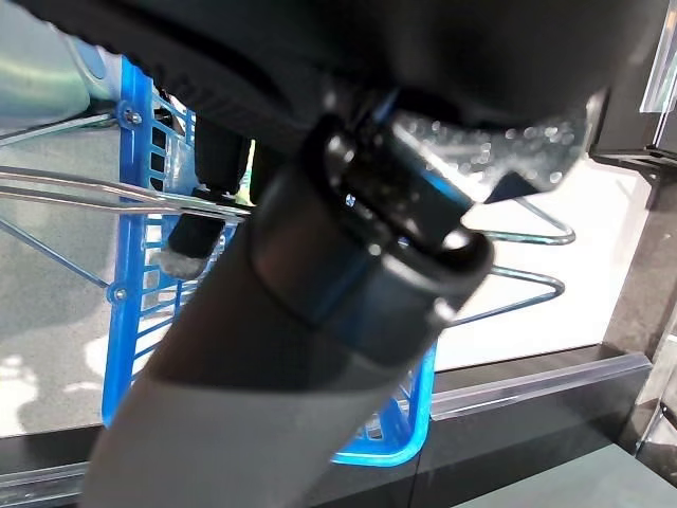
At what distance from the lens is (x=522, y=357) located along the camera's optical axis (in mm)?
908

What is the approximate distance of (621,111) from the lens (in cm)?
69.2

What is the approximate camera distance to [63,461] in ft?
1.517

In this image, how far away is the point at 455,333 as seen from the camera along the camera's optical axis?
0.778m

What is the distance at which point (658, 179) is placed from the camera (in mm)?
907

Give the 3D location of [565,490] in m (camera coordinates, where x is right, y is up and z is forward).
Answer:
(0.583, -0.572, 0.816)

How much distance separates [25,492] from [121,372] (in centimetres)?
37.4

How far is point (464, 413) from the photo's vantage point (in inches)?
26.38

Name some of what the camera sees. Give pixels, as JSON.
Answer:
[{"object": "wire handle", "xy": [96, 192]}]

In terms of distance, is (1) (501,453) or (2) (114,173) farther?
(1) (501,453)

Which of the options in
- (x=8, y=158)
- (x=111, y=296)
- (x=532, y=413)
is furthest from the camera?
(x=532, y=413)

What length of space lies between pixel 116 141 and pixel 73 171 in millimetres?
70

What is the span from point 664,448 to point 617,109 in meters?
1.096

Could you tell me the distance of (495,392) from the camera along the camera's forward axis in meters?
0.730

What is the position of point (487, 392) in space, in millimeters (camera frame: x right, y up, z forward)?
(332, -277, 726)

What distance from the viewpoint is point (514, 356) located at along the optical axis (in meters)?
0.893

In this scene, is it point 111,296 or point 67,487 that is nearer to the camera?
point 111,296

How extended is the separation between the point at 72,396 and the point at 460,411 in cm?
70.7
